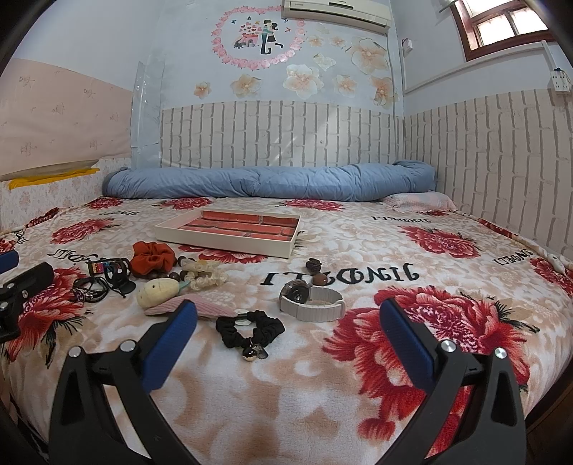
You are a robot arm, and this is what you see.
So how far is the spot at pixel (252,104) from the spot at pixel (444,261)? Report lengths in cm.
That's roughly 147.1 cm.

Is the camera more than 200 cm away from the spot at pixel (252,104)? (Y/N)
N

Need depth of the spot at pixel (444,261) from the camera. Report lengths in cm.
40.6 cm.

Range to the spot at pixel (185,70)? Report lengths in cm.
It's 120.0 cm away.

What distance separates the spot at pixel (123,174) from the camera? Report lengths in cm.
About 107.1 cm.

